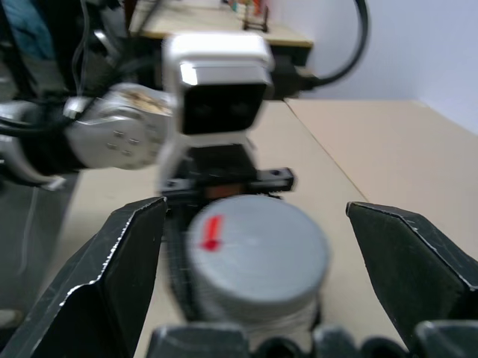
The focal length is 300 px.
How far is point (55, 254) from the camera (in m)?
0.295
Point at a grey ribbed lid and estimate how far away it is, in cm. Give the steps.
Position in the image: (264, 270)
Edges: (188, 253), (328, 259)
Span in pixels = √((328 − 188)² + (259 − 253)²) = 140 px
Real span ≈ 4.7 cm
Distance from the camera = focal length × real span / span in pixels = 300 × 4.7 / 140 = 10.1 cm
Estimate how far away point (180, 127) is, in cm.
15.0
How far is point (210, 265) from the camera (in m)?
0.093
